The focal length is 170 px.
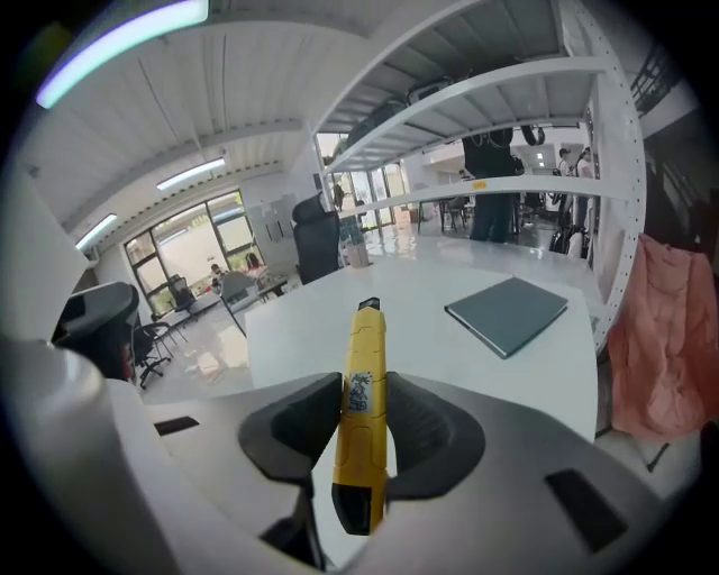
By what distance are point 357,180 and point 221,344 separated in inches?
254.95

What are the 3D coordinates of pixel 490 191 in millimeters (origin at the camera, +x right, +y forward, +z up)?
(516, 540, 406)

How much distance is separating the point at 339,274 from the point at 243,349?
7.181ft

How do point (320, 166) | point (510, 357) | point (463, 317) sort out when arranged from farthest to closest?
point (320, 166) → point (463, 317) → point (510, 357)

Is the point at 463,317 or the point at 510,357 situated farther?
the point at 463,317

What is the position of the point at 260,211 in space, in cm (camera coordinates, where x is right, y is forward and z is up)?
(-260.9, 372.9, 202.7)

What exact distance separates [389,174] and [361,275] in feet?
25.411

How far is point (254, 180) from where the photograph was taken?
146.75 inches

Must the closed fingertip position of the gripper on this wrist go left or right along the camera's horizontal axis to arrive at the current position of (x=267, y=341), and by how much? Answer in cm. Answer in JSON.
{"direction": "left", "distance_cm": 23.3}

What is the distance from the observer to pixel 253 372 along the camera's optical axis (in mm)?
300

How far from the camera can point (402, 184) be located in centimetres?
691.4

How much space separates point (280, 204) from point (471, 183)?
15.282 feet

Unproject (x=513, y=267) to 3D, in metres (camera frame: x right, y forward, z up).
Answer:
(0.736, 0.671, 0.115)

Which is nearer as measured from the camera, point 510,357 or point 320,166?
point 510,357

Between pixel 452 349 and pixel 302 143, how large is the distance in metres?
4.399

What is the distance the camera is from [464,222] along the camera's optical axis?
4.127m

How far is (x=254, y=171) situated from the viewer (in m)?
3.601

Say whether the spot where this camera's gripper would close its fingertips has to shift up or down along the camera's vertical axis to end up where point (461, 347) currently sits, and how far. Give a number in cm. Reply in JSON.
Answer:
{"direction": "down", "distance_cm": 4.0}

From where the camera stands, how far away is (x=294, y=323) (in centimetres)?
44.3

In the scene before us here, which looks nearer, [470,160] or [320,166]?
[470,160]

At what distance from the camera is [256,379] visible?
28.2cm

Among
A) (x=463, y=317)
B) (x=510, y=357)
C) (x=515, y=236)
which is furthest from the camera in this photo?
(x=515, y=236)

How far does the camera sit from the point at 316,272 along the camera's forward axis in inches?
50.16

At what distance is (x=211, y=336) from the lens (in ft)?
8.097

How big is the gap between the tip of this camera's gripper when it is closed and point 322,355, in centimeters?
23.8

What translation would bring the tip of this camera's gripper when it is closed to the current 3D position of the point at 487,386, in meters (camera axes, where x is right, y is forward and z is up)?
(0.173, 0.075, -0.075)

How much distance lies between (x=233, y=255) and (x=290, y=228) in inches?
73.33
